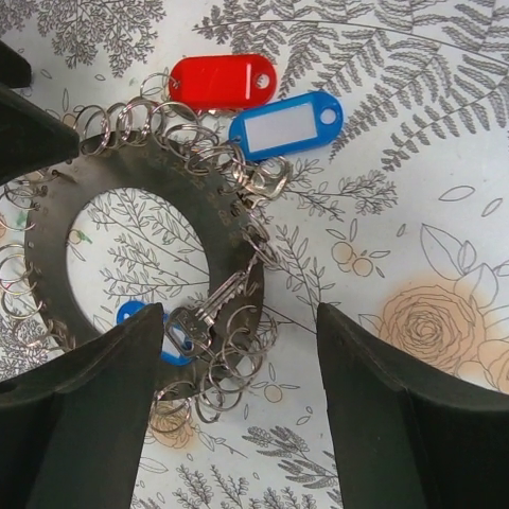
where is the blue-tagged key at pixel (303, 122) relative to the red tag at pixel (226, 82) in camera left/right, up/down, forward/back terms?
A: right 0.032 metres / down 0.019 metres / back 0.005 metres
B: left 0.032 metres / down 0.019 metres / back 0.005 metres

A

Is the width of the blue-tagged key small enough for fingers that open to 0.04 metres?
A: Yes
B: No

A

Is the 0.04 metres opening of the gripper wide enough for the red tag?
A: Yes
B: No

A

